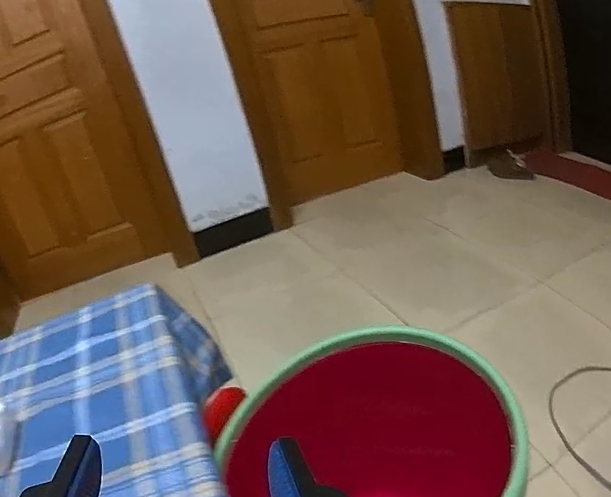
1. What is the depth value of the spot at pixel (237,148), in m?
1.814 m
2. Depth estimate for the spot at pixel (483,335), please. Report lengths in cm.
117.8 cm
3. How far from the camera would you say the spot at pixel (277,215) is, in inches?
78.1 in
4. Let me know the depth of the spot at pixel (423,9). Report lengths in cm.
196.3 cm
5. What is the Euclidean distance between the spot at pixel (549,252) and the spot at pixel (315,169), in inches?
46.1 in
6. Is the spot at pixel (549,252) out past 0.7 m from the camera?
yes
